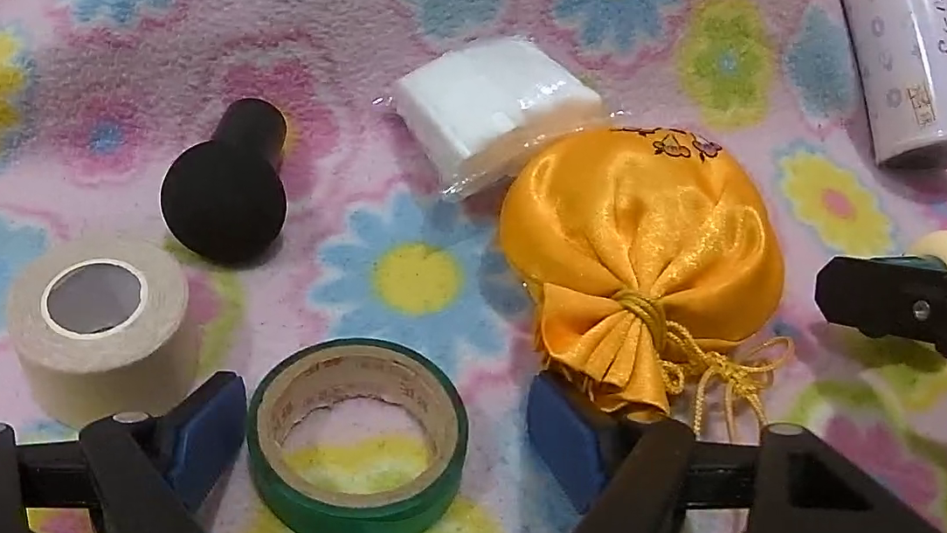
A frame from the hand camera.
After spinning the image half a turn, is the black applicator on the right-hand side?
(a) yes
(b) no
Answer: (a) yes
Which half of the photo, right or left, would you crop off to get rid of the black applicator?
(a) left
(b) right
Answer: (a) left
